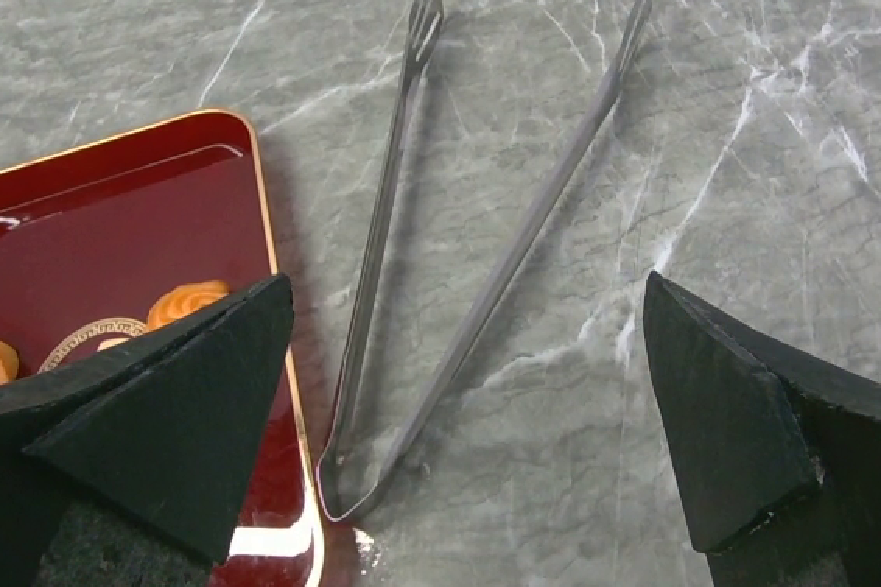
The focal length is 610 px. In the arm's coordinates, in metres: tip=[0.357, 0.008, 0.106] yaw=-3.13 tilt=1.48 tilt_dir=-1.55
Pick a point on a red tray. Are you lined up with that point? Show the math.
Red tray: pixel (87, 231)
Where the gripper would land if lowered vertically: (500, 413)
Offset right in the picture: about -0.201 m
Offset up in the picture: about 0.089 m
Picture right, in the arm's axes = (cos(yaw), sin(yaw)) = (cos(-3.13), sin(-3.13)) = (-1.000, -0.012)
Picture up, in the arm's axes = (-sin(yaw), cos(yaw)) = (0.012, -1.000)
Move = offset right * picture right + offset up * picture up = -0.201 * (-1.000, -0.012) + 0.089 * (0.012, -1.000) = (0.202, -0.087) m
Goal = tip + move = (0.357, 0.008) + (0.202, -0.087) = (0.559, -0.079) m
Distance to move = sqrt(0.202^2 + (-0.087)^2) = 0.220 m
Lined up (within 0.02 m)? 0.220 >= 0.02, so no
